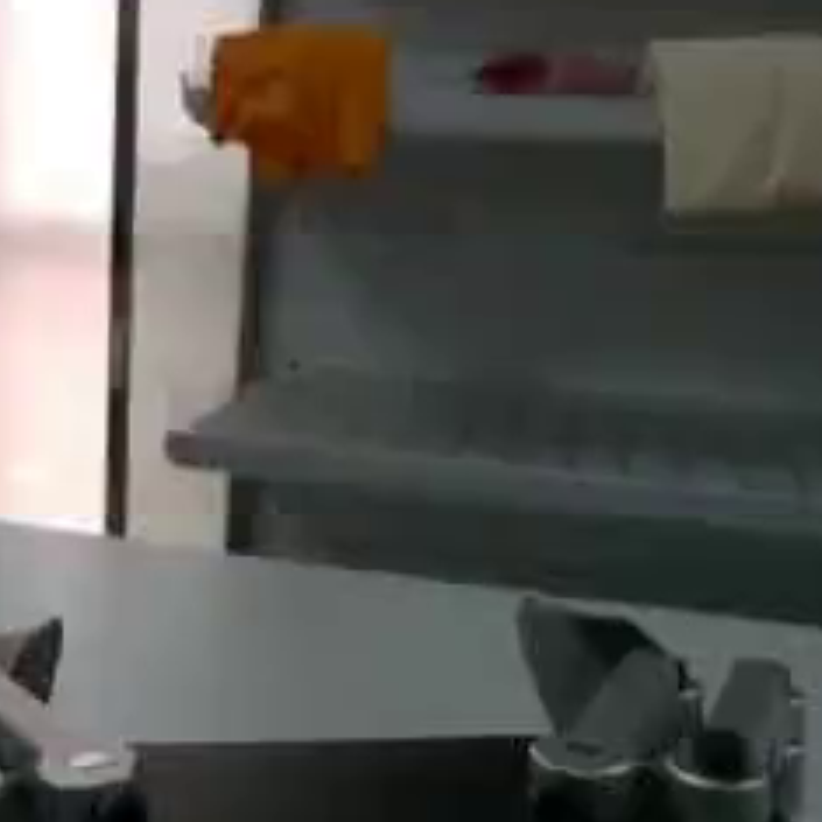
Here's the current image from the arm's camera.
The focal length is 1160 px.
Teleop here, how wide is the orange cloth so I can set the jaws in centimeters? A rough figure will do. Say it as you would aloud.
Answer: Eighteen centimetres
What's the camera's distance to the orange cloth in centimeters? A rough figure will do. Say it as you would aloud.
Answer: One hundred fifteen centimetres
